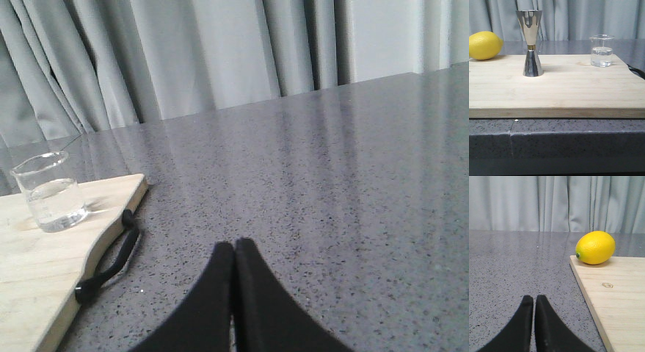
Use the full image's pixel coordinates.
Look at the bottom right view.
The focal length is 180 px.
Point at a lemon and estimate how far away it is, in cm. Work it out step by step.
Pixel: (595, 247)
Edges: (575, 247), (615, 247)
Size in pixels = 615 - 575 = 40 px
Real size ≈ 7.8 cm
Distance = focal length × real size / size in pixels = 180 × 7.8 / 40 = 35.1 cm
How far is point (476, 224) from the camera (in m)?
0.721
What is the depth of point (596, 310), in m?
0.239
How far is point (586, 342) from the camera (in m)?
0.213
